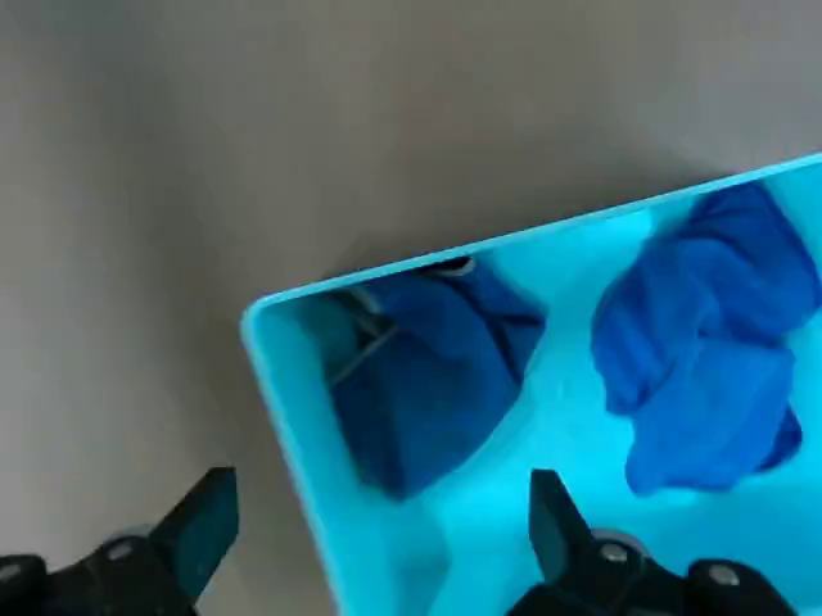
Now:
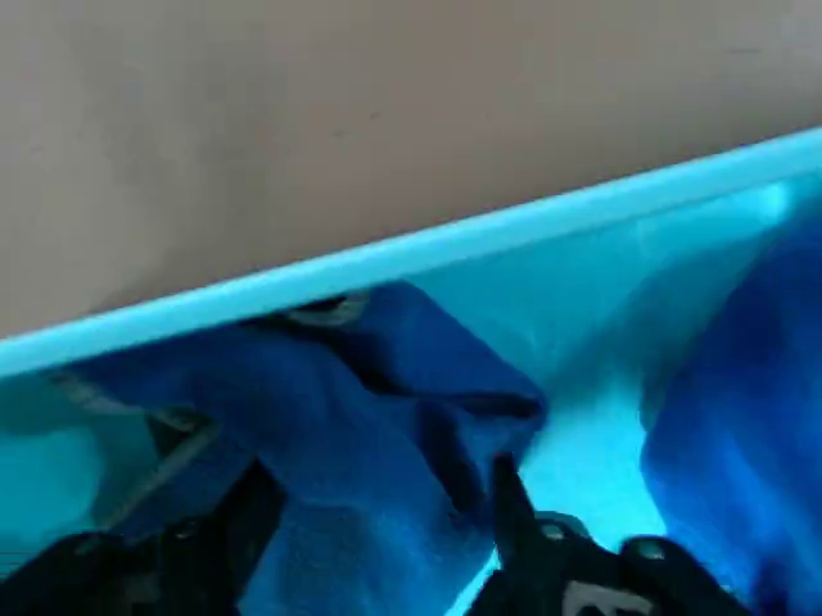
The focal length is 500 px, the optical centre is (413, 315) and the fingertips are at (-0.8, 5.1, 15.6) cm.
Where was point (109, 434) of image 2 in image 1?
[327, 337]
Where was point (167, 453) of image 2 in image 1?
[365, 345]
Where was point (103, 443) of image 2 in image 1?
[323, 343]
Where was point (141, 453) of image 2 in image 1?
[349, 350]
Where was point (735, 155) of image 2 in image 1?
[627, 207]
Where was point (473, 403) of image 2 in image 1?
[510, 321]
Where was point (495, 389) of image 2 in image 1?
[521, 312]
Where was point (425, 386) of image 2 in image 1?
[489, 312]
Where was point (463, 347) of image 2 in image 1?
[506, 294]
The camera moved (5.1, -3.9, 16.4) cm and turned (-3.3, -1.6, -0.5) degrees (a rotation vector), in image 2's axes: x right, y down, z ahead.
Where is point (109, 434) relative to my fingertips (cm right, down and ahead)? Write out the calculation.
In image 1: (327, 337)
Lens distortion: small
Without the rotation = (327, 337) rotated by (3.3, 1.6, 0.5) degrees = (341, 307)
Parallax in x = 341 - 109 = 232 px
Pixels from centre = 341 - 413 = -72 px
Depth = (focal length · move right - pixels from centre · move ahead) / parallax = (500 · 5.1 - (-72) · 16.4) / 232 = (2550 - (-1180.8)) / 232 = 3730.8 / 232 = 16.1 cm
Right of the camera = (x - centre x) · depth / focal length = (109 - 413) · 16.1 / 500 = -9.8 cm
Down from the camera = (y - centre y) · depth / focal length = (434 - 315) · 16.1 / 500 = 3.8 cm
From the fingertips = (right, down, depth) - fingertips = (-9.8, 3.8, 16.1) - (-0.8, 5.1, 15.6) = (-9.0, -1.3, 0.5) cm
Is that point where the fingertips would close? no
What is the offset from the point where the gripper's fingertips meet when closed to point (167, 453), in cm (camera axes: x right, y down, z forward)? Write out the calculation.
In image 1: (365, 345)
Lens distortion: small
Without the rotation = (365, 345) rotated by (3.3, 1.6, 0.5) degrees = (379, 316)
Parallax in x = 379 - 167 = 212 px
Pixels from centre = 379 - 413 = -34 px
Depth = (focal length · move right - pixels from centre · move ahead) / parallax = (500 · 5.1 - (-34) · 16.4) / 212 = (2550 - (-557.6)) / 212 = 3107.6 / 212 = 14.7 cm
Right of the camera = (x - centre x) · depth / focal length = (167 - 413) · 14.7 / 500 = -7.2 cm
Down from the camera = (y - centre y) · depth / focal length = (453 - 315) · 14.7 / 500 = 4.1 cm
From the fingertips = (right, down, depth) - fingertips = (-7.2, 4.1, 14.7) - (-0.8, 5.1, 15.6) = (-6.4, -1.0, -0.9) cm
Is that point where the fingertips would close? no
